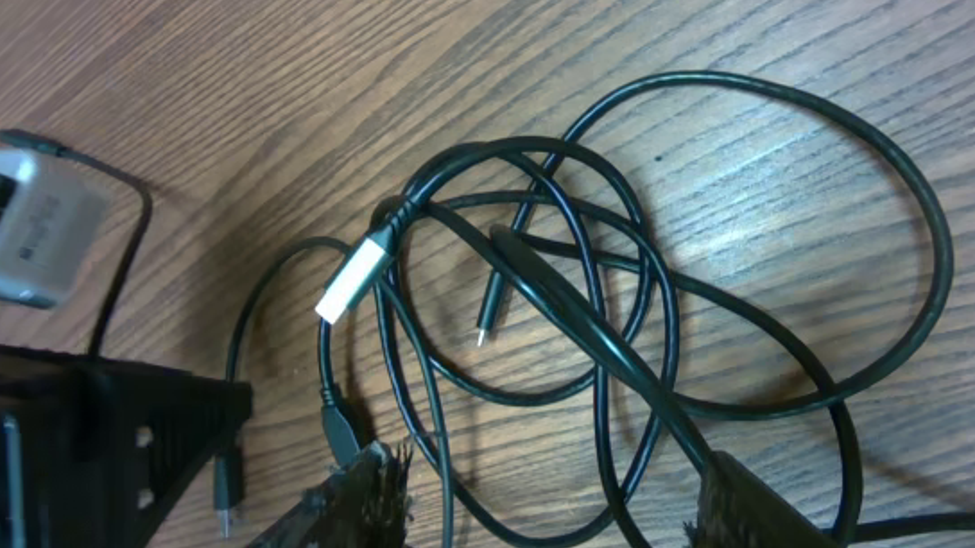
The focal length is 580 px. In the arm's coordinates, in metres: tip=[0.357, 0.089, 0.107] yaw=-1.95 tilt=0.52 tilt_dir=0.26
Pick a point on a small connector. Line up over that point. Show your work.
Small connector: at (362, 267)
Going straight down, the gripper lands at: (666, 362)
Offset right in the picture ~ -0.078 m
Offset up in the picture ~ 0.033 m
Picture right, in the arm's axes = (cos(yaw), sin(yaw)) = (cos(-1.95), sin(-1.95)) = (-0.370, -0.929)
Picture up, in the arm's axes = (-sin(yaw), cos(yaw)) = (0.929, -0.370)
Move = offset right * picture right + offset up * picture up = -0.078 * (-0.370, -0.929) + 0.033 * (0.929, -0.370) = (0.060, 0.060) m
Target = tip + move = (0.357, 0.089) + (0.060, 0.060) = (0.417, 0.149) m
Distance to move = sqrt(0.060**2 + 0.060**2) = 0.085 m
Lined up before the move (within 0.02 m)? 0.085 >= 0.02, so no
